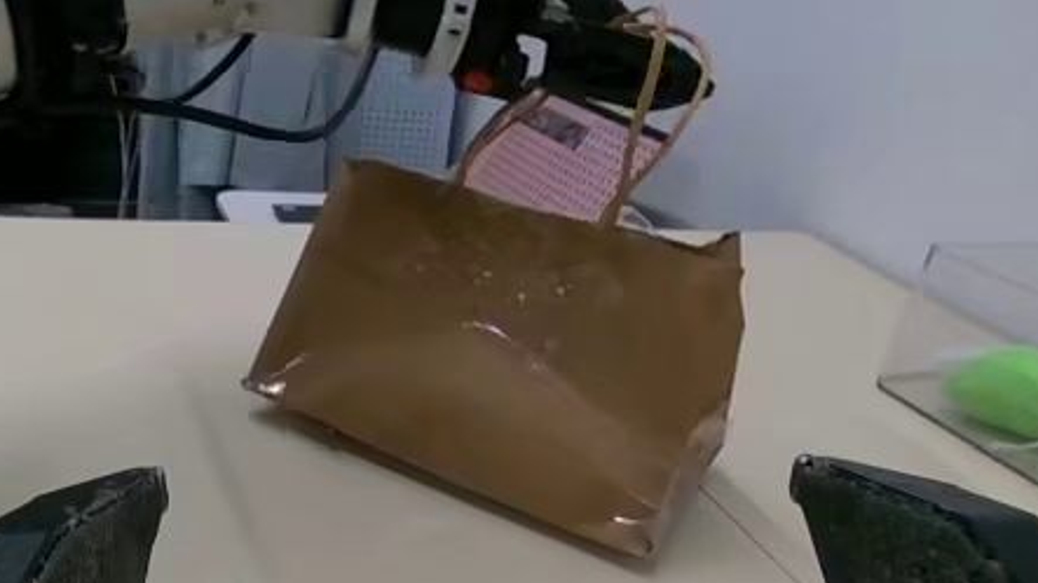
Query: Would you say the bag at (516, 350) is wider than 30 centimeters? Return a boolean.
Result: False
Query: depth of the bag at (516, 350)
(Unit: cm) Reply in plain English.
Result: The estimated depth of the bag at (516, 350) from the camera is 39.2 centimeters.
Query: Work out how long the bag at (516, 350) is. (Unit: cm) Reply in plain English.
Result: The estimated length of the bag at (516, 350) is 19.7 centimeters.
